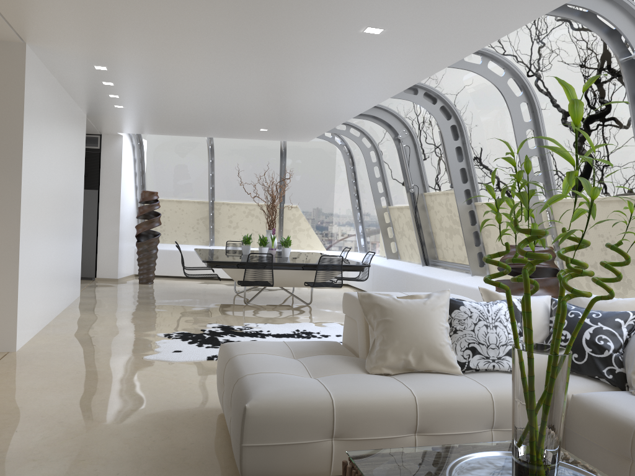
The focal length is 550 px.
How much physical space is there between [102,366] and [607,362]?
3966 mm

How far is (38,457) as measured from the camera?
3.01 metres

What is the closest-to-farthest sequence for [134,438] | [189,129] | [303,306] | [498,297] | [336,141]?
[134,438] → [498,297] → [303,306] → [189,129] → [336,141]

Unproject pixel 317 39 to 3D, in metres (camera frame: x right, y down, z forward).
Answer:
(0.00, -1.68, 4.65)

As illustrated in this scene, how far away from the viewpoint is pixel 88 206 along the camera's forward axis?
10.9m

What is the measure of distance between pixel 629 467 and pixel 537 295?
8.01 feet

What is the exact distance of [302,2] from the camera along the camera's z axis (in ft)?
12.7

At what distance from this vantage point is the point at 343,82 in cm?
602

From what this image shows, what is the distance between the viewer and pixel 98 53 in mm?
5354

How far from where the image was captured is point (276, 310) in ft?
27.2

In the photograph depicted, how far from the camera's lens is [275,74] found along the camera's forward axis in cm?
579

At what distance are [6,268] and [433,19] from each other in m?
4.37

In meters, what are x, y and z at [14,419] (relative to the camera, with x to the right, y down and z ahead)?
(-1.95, 1.17, 3.54)

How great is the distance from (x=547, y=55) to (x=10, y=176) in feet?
17.2

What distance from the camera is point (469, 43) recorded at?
456 cm

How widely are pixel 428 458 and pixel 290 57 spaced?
13.2 ft

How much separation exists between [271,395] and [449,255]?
6298mm

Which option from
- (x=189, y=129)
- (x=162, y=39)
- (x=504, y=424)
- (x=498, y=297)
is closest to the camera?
(x=504, y=424)

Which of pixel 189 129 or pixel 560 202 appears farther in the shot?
pixel 189 129

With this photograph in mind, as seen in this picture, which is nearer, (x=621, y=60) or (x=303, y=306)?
(x=621, y=60)

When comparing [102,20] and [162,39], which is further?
[162,39]

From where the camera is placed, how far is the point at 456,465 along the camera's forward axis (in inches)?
85.3

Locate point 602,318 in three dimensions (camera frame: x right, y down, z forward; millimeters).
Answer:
(1782, 502, 3439)
